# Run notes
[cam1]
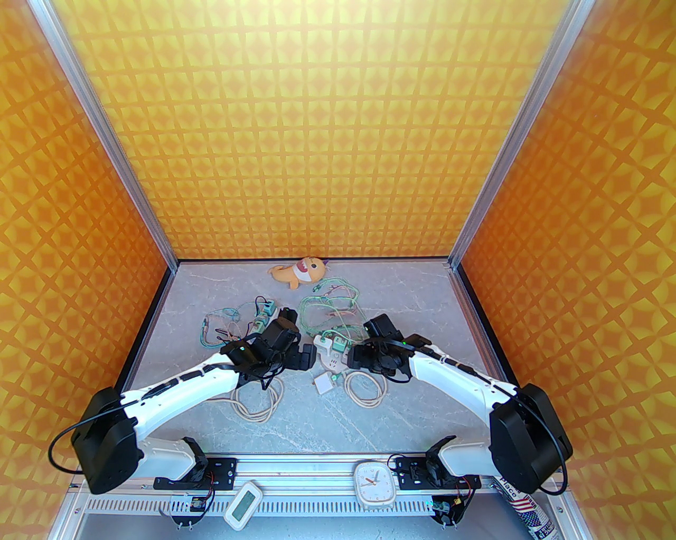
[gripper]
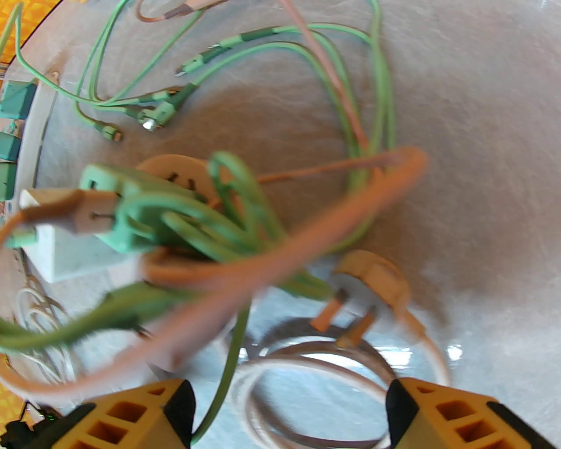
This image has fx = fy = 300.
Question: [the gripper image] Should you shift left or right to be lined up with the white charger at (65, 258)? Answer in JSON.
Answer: {"estimate": "left"}

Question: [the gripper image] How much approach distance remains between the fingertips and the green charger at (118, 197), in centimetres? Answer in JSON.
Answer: {"estimate_cm": 2.3}

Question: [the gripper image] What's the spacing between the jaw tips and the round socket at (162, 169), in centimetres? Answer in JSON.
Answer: {"estimate_cm": 11.5}

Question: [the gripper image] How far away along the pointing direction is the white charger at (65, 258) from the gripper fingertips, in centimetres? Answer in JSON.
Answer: {"estimate_cm": 2.7}

